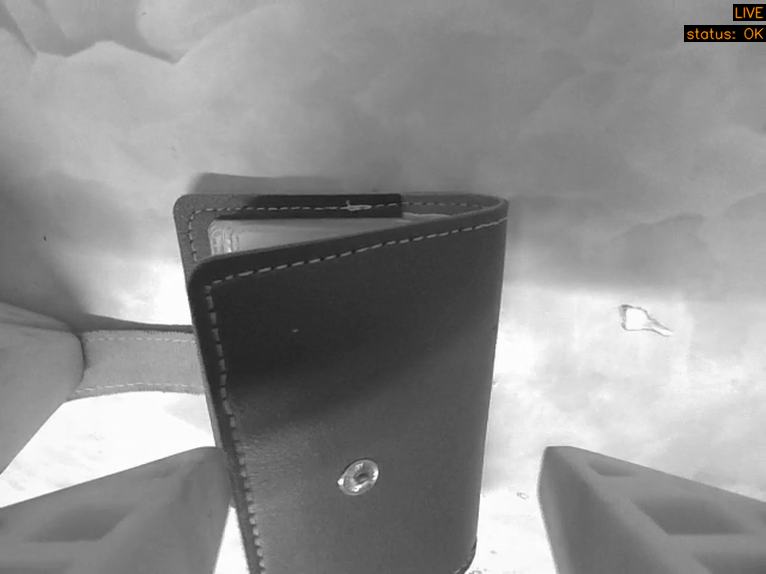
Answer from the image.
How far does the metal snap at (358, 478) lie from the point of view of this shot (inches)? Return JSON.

{"value_in": 4.0}

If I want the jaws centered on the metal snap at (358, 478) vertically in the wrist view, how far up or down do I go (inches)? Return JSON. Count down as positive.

{"down_in": 0.3}

